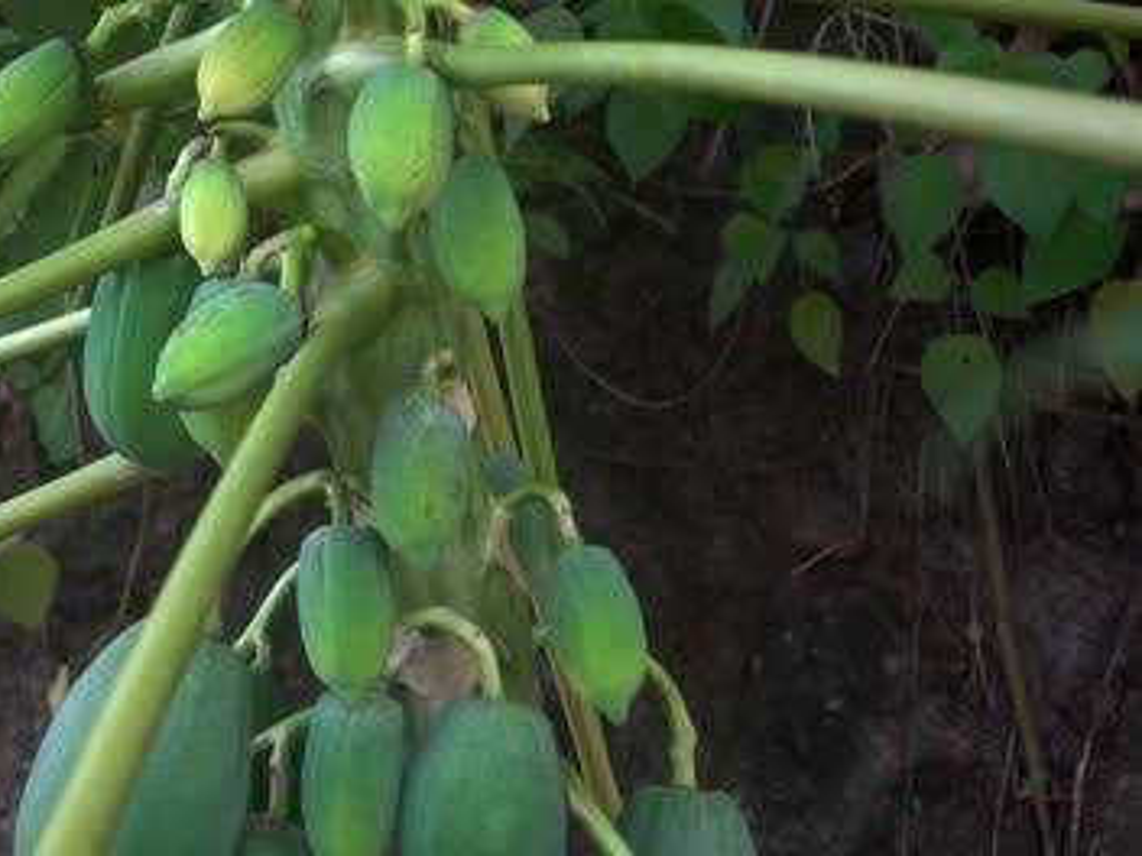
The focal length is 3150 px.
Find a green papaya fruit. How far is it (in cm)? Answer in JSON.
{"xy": [134, 361], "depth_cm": 206.8}
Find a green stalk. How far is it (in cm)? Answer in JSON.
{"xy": [676, 727], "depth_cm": 207.2}
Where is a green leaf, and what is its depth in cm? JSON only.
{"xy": [961, 384], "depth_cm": 320.4}
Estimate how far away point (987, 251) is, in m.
3.59
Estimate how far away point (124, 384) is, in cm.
208.1
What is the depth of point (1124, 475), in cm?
355.4
